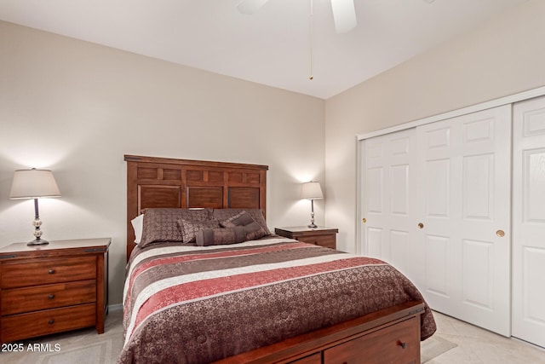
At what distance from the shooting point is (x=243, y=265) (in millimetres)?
1761

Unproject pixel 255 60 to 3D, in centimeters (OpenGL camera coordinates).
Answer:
(-20, 142, -324)

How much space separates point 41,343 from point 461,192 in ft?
13.1

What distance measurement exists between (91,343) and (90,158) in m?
1.72

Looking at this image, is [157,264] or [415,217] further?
[415,217]

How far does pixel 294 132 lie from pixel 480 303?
296 centimetres

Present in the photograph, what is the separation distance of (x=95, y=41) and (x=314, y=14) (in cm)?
225

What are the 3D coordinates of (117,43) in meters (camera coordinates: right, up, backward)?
(-1.63, 1.45, -2.90)

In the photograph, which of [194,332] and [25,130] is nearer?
[194,332]

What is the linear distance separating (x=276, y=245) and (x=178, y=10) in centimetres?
221

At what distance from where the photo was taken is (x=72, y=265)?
2342 millimetres

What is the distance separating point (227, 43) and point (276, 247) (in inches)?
83.3

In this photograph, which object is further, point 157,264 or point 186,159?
point 186,159

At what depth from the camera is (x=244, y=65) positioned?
334cm

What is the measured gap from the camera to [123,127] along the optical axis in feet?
9.87

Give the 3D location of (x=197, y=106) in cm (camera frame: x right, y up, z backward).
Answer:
(-93, 93, -343)

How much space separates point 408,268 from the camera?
3229 mm

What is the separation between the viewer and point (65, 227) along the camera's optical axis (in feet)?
8.92

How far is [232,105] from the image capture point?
3.66 m

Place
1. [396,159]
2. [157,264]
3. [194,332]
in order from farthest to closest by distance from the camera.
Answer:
[396,159] > [157,264] > [194,332]

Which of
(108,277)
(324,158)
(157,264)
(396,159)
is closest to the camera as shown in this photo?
(157,264)

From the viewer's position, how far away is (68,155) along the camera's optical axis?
276cm

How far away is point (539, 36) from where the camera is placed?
2.21 m
